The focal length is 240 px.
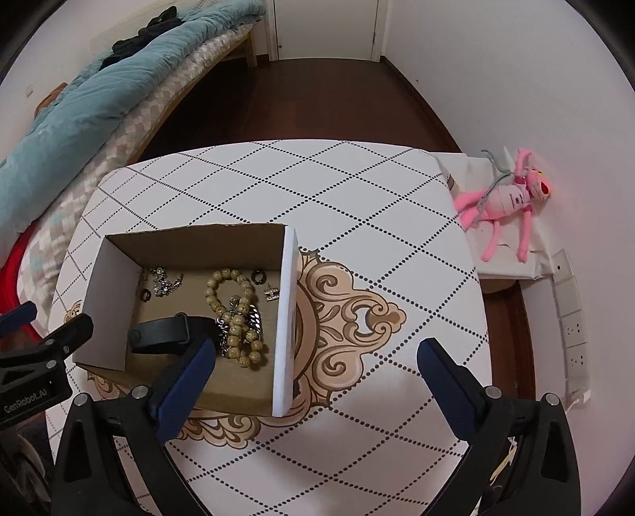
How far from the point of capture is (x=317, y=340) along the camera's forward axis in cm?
19.6

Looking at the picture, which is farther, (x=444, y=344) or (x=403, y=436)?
(x=444, y=344)

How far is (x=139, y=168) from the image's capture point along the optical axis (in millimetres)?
291

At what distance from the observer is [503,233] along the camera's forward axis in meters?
0.545

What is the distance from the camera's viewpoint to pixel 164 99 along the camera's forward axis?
46.1 cm

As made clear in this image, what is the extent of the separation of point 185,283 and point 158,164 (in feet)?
0.720

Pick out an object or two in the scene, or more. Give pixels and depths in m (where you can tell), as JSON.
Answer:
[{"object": "black band", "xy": [163, 334]}, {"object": "bench", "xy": [357, 191], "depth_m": 0.261}, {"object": "silver chain", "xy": [254, 314]}, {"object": "small earring", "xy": [271, 294], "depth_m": 0.208}]

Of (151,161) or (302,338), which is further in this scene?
(151,161)

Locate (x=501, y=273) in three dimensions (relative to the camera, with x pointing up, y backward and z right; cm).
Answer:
(-1.0, -48.1, 46.2)

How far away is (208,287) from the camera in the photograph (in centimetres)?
20.6

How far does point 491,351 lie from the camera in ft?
1.921

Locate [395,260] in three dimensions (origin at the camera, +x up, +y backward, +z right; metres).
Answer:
(0.009, -0.226, 0.077)

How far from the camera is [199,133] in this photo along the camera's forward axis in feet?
3.305

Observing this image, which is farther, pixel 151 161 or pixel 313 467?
pixel 151 161

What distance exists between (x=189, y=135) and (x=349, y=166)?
1.155m

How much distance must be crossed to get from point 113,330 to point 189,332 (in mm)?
102

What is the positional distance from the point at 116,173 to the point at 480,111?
3.700 feet

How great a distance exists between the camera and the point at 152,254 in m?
0.189
